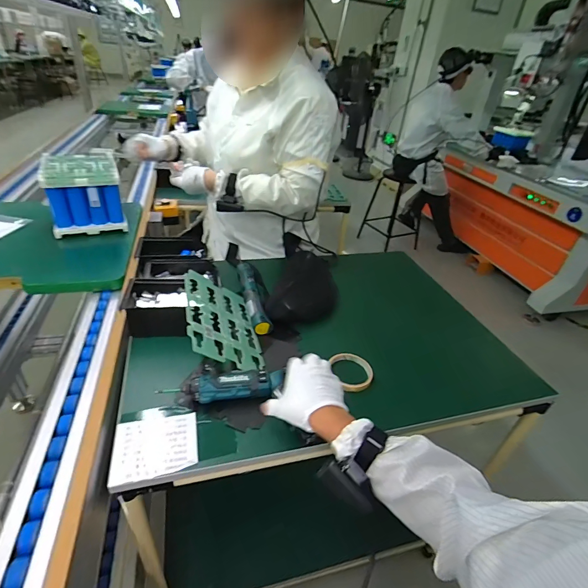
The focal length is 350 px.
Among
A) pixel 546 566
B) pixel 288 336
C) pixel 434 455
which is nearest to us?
pixel 546 566

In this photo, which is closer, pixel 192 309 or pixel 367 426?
pixel 367 426

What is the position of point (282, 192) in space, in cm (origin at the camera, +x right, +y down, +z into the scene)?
(-2.9, -26.2, 90.4)

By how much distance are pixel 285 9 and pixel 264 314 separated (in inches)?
27.37

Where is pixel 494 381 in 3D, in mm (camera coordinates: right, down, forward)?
(510, 224, 893)

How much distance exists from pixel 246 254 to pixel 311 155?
354 millimetres

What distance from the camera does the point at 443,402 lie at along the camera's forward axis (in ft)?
3.562

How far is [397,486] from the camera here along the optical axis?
0.400 m

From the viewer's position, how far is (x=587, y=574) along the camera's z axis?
0.173 m

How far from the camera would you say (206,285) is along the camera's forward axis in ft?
2.495

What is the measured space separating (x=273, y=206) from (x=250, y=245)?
18.1 cm

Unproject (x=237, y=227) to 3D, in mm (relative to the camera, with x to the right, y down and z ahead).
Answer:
(-171, -201, 1057)

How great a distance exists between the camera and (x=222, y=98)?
101.8 centimetres

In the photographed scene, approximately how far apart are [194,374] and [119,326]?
6.86 inches

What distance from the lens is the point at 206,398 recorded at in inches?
22.64

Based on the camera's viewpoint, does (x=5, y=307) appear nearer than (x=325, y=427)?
No

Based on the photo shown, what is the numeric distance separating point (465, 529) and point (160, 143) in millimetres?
1054

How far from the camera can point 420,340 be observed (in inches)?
42.92

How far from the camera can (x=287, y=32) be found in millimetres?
823

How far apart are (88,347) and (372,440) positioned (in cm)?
53.5

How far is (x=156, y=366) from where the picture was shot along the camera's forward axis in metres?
0.647

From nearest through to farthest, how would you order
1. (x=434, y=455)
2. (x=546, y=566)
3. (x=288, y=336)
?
(x=546, y=566) → (x=434, y=455) → (x=288, y=336)

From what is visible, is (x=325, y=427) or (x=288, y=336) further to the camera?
(x=288, y=336)
